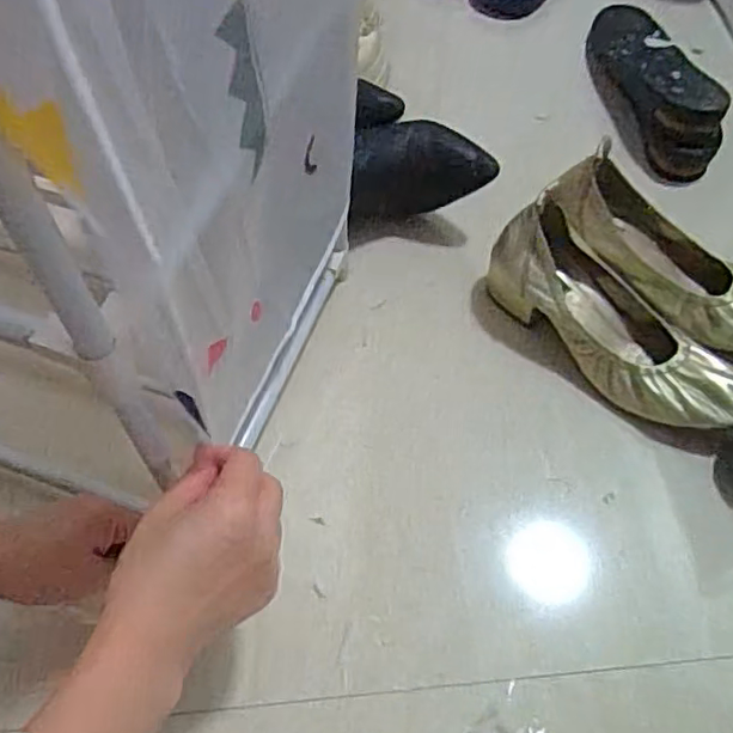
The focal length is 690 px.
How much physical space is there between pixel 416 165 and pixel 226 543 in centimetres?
40.5

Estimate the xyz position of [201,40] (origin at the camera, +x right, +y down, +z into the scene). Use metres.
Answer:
(-0.068, -0.130, 0.294)

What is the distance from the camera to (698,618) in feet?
1.56

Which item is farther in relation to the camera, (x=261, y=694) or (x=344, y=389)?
(x=344, y=389)

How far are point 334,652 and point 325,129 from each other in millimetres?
348

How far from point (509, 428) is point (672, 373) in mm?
129

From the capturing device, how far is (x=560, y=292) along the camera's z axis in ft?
1.91

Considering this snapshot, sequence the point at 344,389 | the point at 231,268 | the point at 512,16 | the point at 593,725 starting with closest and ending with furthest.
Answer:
the point at 231,268 → the point at 593,725 → the point at 344,389 → the point at 512,16

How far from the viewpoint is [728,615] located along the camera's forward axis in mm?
475

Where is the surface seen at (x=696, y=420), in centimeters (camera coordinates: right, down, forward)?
(25.1, 4.4, 53.4)

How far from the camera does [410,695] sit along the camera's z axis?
17.45 inches

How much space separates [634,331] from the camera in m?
0.59

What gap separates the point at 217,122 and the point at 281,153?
0.357ft

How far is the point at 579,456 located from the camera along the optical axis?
1.787 feet

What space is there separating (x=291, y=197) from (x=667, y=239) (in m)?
0.35

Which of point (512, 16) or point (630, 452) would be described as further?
point (512, 16)

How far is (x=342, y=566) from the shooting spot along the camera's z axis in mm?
494

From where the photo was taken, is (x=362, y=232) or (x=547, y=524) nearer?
(x=547, y=524)

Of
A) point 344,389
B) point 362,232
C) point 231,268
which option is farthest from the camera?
point 362,232

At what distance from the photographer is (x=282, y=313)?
492 millimetres

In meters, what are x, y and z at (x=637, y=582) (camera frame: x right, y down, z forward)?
(0.195, 0.158, 0.489)

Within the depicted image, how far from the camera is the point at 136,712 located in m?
0.28

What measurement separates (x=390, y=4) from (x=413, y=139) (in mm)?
369
